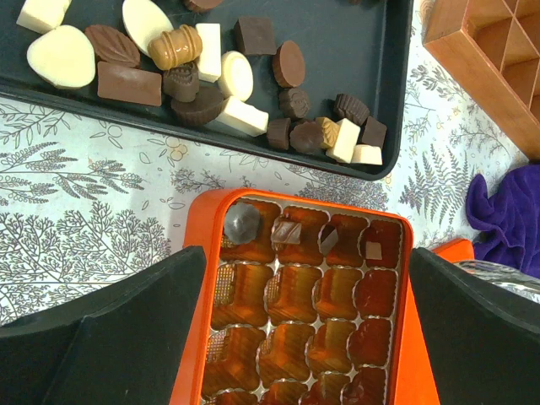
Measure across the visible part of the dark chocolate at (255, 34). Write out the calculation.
Actual size ≈ 3.0 cm
Opposite edges: (236, 36), (274, 34)
Size in the image = sqrt((274 - 236)^2 + (36 - 34)^2) = 38 px
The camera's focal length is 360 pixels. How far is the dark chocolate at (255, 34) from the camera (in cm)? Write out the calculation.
Depth = focal length * actual size / size in the image = 360 * 3.0 / 38 = 28.4 cm
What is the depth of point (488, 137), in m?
0.506
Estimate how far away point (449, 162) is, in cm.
45.0
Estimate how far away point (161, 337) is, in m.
0.106
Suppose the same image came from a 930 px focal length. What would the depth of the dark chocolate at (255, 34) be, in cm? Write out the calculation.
Depth = focal length * actual size / size in the image = 930 * 3.0 / 38 = 73.4 cm
